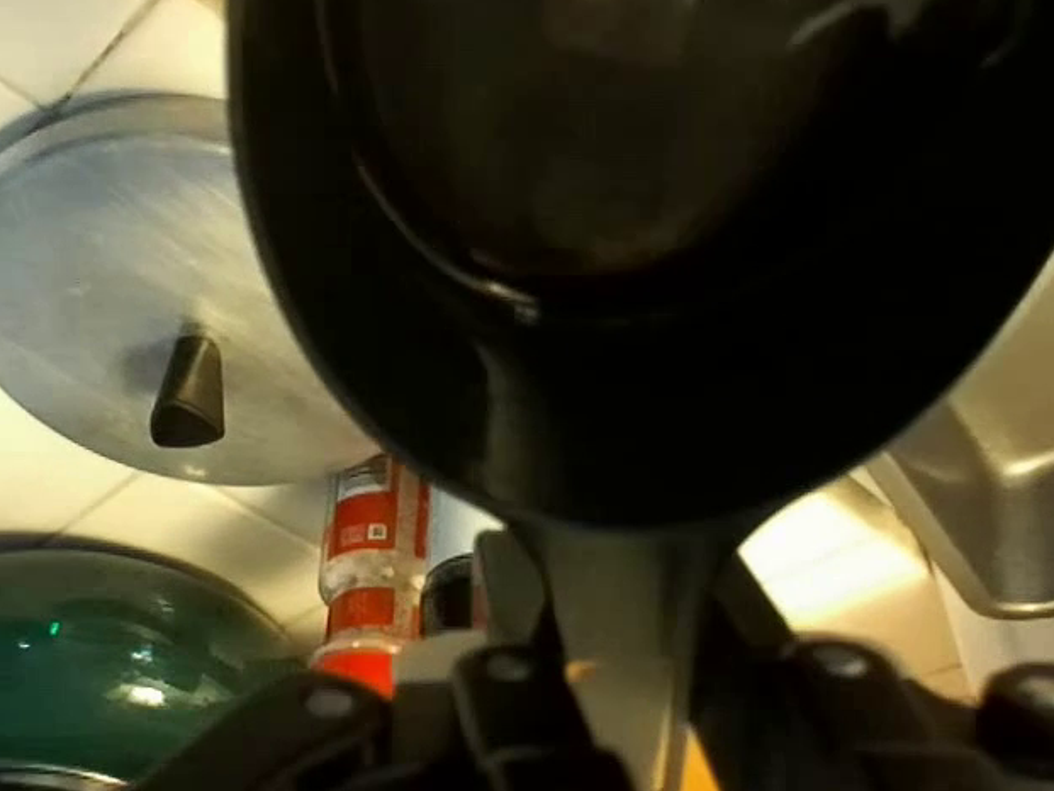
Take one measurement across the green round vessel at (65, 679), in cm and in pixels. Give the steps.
Actual size ≈ 10.0 cm
Opposite edges: (57, 550), (73, 788)
Apparent size = √((73 - 57)² + (788 - 550)²) = 239 px
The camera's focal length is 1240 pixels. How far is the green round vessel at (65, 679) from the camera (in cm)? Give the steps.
Distance = focal length × actual size / apparent size = 1240 × 10.0 / 239 = 51.9 cm
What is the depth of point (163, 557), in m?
0.54
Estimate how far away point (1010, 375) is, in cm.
40.0
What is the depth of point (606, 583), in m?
0.14
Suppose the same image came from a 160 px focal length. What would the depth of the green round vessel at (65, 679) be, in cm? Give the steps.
Distance = focal length × actual size / apparent size = 160 × 10.0 / 239 = 6.7 cm
